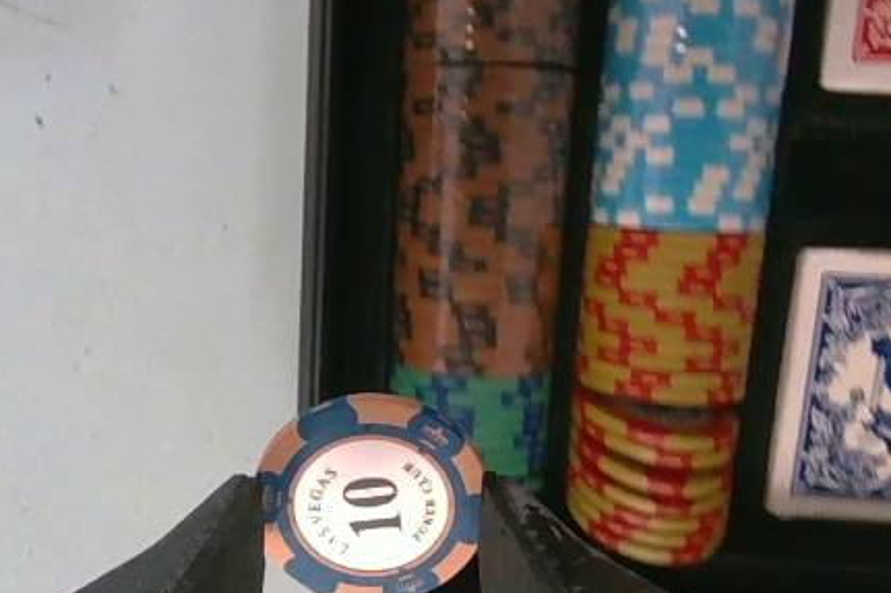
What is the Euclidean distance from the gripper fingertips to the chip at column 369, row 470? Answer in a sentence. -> The Euclidean distance from the gripper fingertips to the chip at column 369, row 470 is 0.5 cm.
